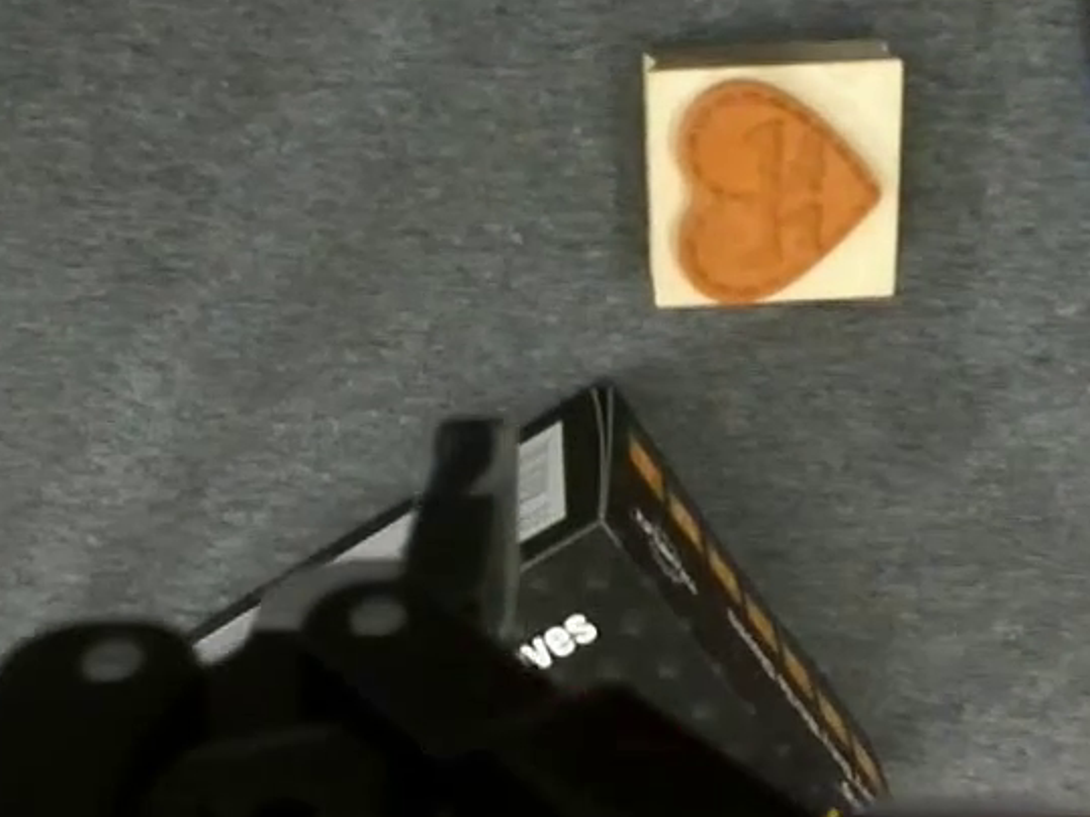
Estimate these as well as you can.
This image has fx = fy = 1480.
Q1. What's the actual width across the heart-printed block at [779, 178]? Answer in a sentence.
A1. To fit around the heart-printed block at [779, 178], the fingers should spread 4.2 centimetres.

Q2. what's the real distance the small pale wooden box at [834, 73] to the heart-printed block at [779, 178]
Answer in a sentence.
A2. The Euclidean distance from the small pale wooden box at [834, 73] to the heart-printed block at [779, 178] measures 2.4 centimetres.

